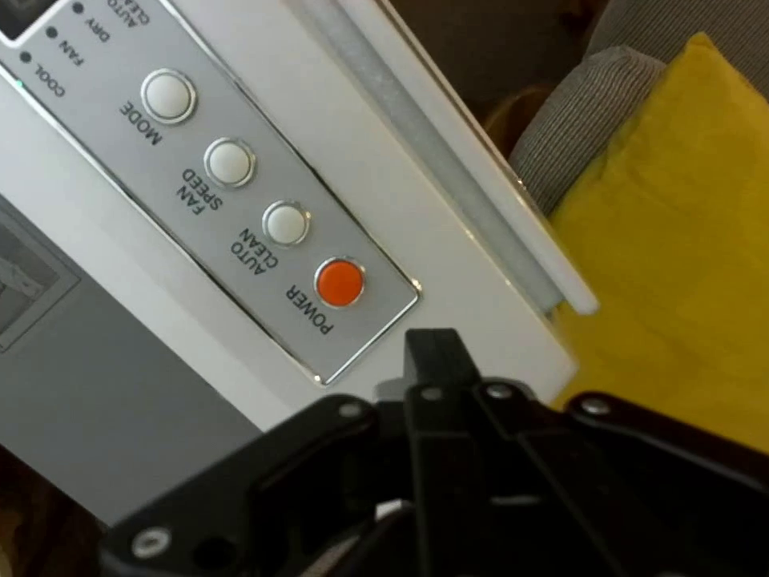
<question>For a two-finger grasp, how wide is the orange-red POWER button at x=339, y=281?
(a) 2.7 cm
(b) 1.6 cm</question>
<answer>b</answer>
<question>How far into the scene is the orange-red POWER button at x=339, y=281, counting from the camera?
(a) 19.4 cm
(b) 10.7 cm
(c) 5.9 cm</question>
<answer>a</answer>
